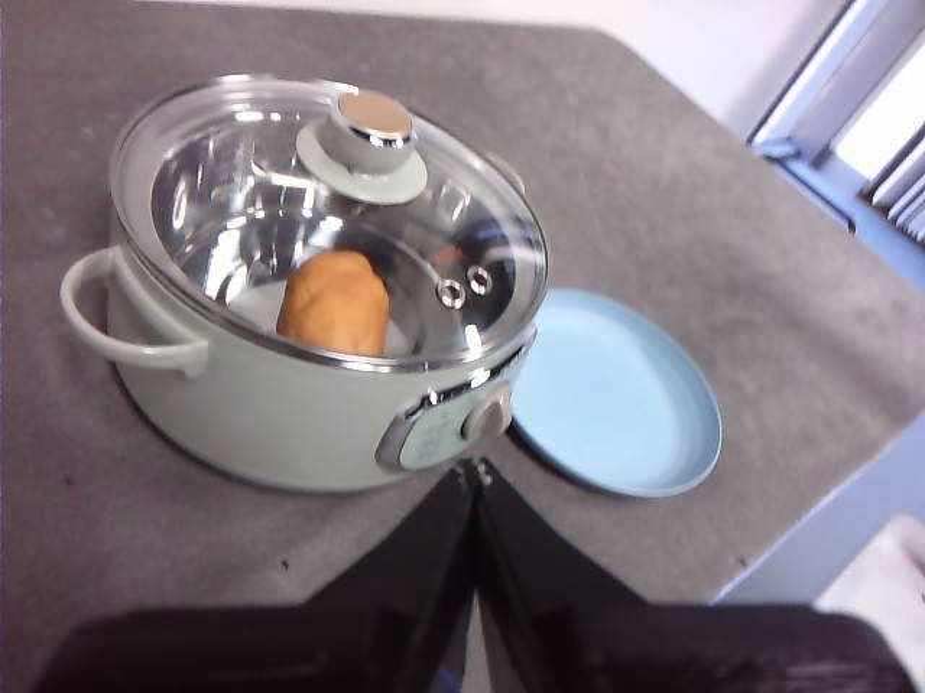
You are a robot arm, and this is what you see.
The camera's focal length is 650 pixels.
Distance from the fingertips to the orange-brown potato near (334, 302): 24.9 centimeters.
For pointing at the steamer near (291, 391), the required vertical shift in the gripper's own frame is down.
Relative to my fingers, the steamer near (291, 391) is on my left.
